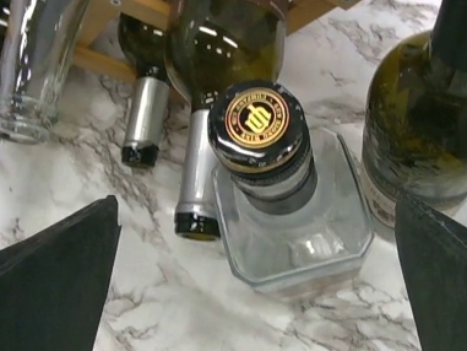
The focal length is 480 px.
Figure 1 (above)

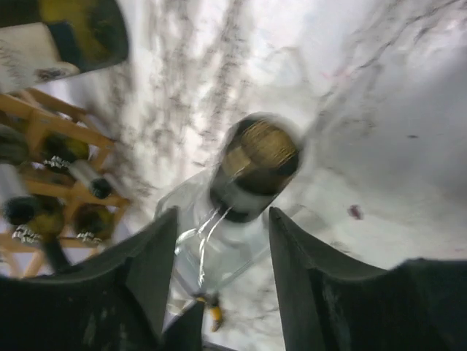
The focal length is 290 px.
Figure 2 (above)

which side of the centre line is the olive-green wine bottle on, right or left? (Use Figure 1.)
right

